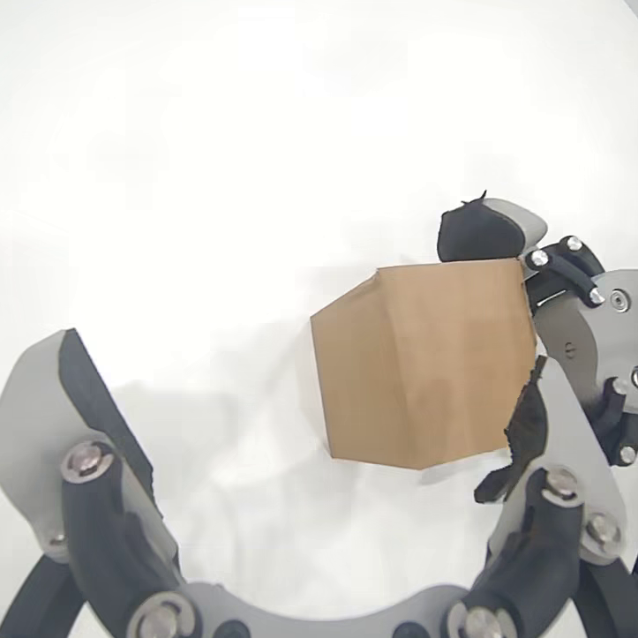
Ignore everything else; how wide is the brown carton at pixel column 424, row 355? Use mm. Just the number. 105
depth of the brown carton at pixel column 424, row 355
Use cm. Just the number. 16.5
